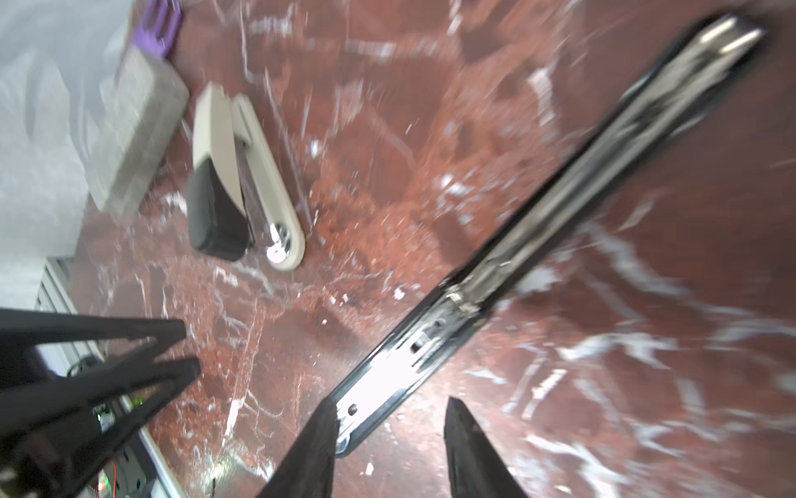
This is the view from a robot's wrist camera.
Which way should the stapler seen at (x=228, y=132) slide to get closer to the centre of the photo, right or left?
Right.
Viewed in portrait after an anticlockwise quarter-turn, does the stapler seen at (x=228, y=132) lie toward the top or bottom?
Bottom.
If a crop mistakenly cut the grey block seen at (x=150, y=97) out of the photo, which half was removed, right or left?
Left.
